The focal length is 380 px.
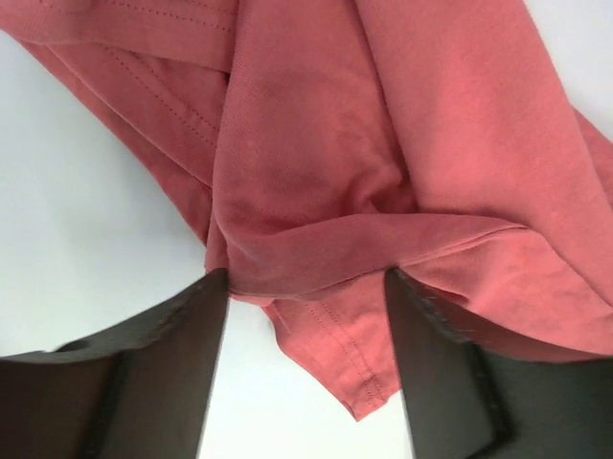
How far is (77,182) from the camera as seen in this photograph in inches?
6.01

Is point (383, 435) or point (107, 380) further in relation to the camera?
point (383, 435)

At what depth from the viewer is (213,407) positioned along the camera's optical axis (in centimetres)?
20.1

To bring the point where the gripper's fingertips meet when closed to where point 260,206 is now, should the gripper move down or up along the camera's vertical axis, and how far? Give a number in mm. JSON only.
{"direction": "up", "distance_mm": 25}

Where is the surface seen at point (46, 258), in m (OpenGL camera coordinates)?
(-0.113, -0.014, -0.162)

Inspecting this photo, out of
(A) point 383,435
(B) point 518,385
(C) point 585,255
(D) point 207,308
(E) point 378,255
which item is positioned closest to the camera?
(B) point 518,385

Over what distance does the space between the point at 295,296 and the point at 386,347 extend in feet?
0.263

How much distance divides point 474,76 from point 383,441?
0.676ft

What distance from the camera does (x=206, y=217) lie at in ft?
0.511

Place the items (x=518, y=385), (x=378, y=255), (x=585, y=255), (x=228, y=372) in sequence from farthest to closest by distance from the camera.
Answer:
(x=228, y=372), (x=585, y=255), (x=378, y=255), (x=518, y=385)

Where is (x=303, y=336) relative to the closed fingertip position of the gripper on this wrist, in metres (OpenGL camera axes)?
(0.000, -0.035, -0.031)

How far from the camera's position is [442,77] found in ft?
0.434

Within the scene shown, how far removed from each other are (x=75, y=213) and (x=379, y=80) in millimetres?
135

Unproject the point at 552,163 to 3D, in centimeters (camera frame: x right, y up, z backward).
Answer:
(9.9, 2.5, -14.8)

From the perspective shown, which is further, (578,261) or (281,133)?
(578,261)

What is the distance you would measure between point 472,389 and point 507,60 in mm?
118

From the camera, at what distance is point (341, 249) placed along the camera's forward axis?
139mm

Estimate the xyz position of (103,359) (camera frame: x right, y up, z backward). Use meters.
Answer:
(-0.034, -0.022, -0.062)

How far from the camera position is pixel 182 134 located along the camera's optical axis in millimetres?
145

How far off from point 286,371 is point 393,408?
7.0 centimetres

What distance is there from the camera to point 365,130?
0.147 metres

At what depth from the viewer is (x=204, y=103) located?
5.67 inches

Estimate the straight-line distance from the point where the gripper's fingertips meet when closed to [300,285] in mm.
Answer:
12

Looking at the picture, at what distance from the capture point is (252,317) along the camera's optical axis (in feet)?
0.602

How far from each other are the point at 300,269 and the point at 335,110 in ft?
0.200

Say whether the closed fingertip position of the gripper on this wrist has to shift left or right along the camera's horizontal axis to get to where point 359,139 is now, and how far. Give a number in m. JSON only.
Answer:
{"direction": "right", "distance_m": 0.023}

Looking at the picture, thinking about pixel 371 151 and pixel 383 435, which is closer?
pixel 371 151
